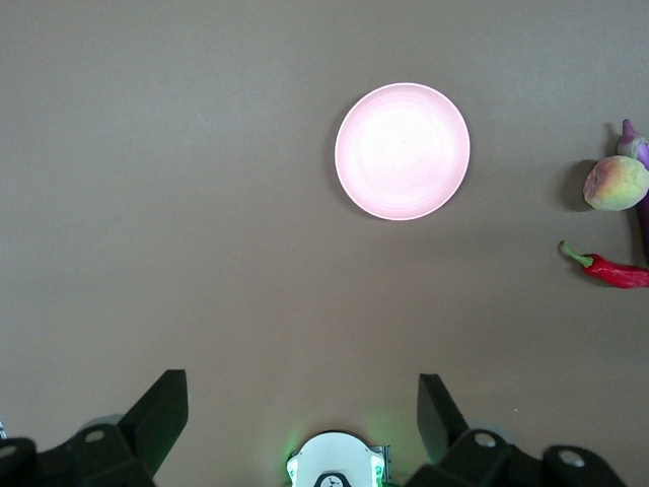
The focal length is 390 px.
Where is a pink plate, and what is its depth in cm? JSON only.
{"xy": [402, 142], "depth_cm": 59.6}
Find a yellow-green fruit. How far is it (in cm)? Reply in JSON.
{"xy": [616, 185], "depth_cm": 54.4}
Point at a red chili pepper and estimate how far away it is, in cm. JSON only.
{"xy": [623, 276], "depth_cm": 61.7}
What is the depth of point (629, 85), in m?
0.571
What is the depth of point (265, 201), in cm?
63.4
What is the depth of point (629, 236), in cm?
63.2
